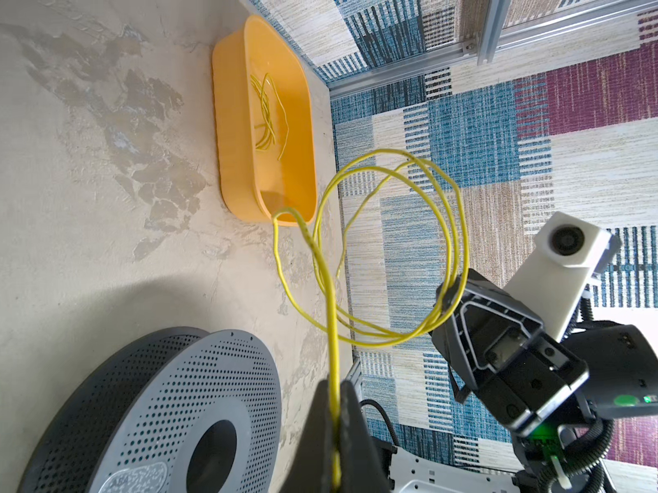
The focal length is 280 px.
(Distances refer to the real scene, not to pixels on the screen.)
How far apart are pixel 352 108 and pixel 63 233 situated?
2.342ft

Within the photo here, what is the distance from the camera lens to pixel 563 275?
19.8cm

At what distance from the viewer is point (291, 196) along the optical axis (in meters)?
0.472

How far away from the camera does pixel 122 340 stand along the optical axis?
24.4 cm

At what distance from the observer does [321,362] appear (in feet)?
1.961

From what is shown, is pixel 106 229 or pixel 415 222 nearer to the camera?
pixel 106 229

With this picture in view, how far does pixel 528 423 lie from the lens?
0.181m

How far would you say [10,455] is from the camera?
18.2 centimetres

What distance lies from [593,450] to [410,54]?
740 mm

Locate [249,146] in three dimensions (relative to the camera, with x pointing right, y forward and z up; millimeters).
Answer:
(-90, 314, 107)

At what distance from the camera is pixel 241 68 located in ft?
1.029

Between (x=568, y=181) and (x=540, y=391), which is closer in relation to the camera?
(x=540, y=391)

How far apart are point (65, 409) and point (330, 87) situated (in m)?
0.789

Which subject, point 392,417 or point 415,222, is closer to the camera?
point 415,222

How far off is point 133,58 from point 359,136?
1.939ft

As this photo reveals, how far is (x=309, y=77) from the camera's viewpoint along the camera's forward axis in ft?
2.024

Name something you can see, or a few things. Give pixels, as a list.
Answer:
- yellow cable (330, 307)

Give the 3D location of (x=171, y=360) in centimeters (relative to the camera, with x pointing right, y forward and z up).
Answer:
(-11.6, 21.1, -7.9)
